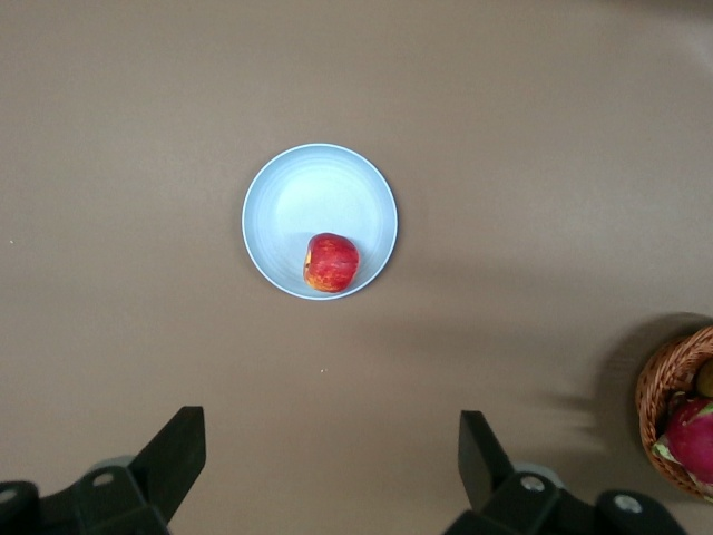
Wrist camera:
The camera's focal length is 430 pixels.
How far does the camera sit from the point at (546,360)? (in inches) Just the number. 23.7
the depth at the point at (55,81)? (in inches) Just the number. 21.7
How far is the point at (563,275) located from the point at (135,251)? (in inches) Just the number. 22.9
what is distance of the point at (135,251) to the camera
(in inches) Just the number. 22.7
